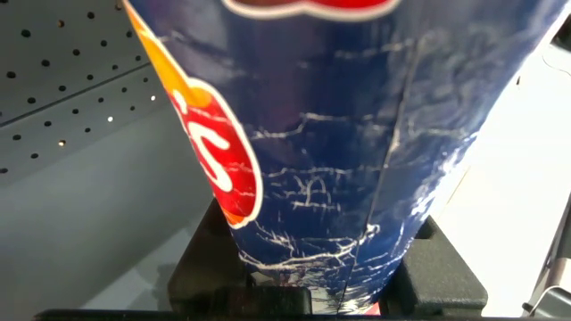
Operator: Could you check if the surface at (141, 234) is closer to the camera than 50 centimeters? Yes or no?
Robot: yes
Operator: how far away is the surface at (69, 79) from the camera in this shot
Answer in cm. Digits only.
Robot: 25.8
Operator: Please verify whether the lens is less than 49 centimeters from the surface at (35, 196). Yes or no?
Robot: yes
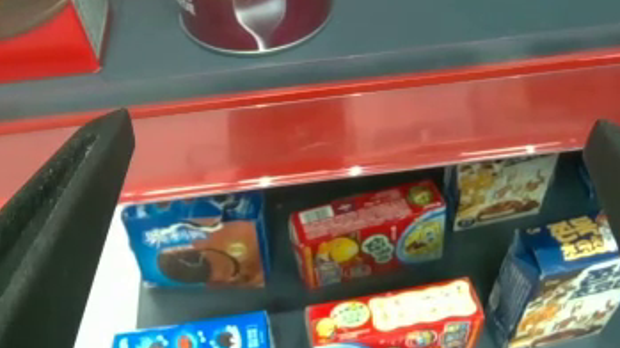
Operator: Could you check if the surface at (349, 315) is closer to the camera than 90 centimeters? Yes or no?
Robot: yes
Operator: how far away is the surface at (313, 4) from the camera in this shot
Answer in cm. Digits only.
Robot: 20.8
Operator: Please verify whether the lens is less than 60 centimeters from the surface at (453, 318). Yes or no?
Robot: yes
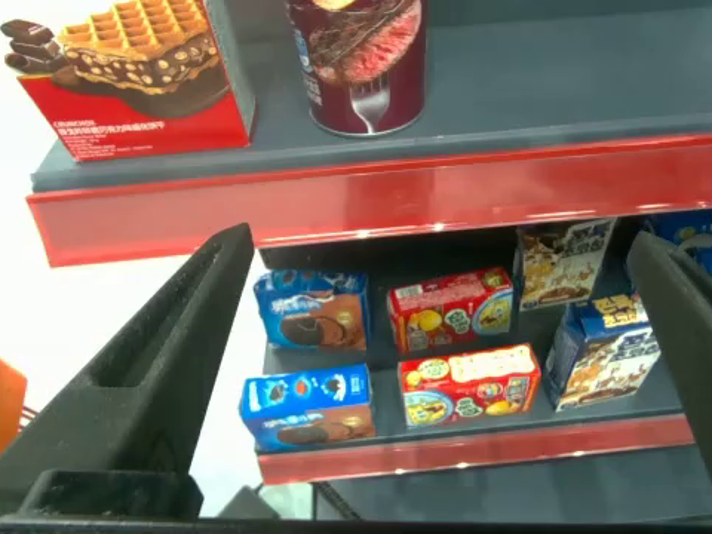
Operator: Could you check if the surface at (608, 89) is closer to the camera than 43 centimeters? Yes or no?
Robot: yes
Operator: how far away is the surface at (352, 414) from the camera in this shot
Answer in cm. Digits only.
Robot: 45.5
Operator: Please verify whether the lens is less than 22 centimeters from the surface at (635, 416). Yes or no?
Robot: no
